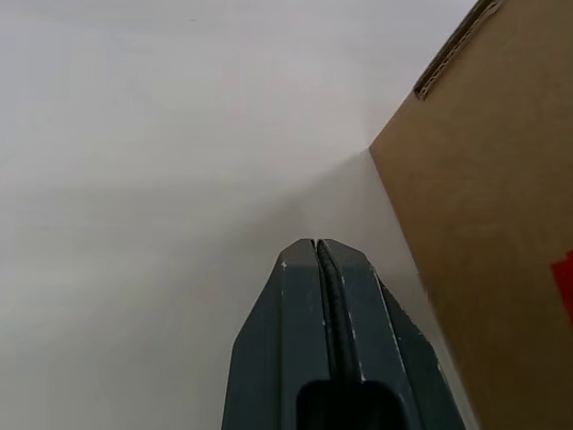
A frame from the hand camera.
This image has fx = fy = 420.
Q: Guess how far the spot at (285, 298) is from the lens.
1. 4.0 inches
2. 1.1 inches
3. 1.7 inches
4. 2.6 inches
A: 4
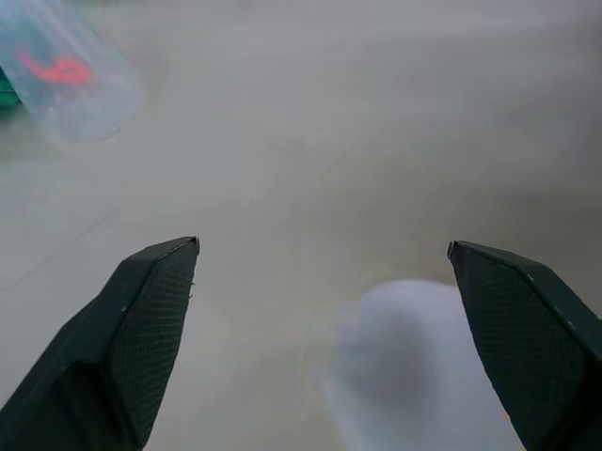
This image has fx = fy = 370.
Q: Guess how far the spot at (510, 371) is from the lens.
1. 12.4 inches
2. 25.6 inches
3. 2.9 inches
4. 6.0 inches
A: 3
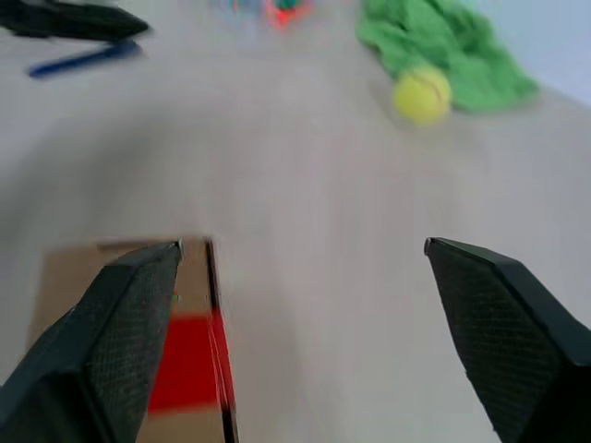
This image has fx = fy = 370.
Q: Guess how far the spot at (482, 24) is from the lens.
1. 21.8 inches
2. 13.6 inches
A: 1
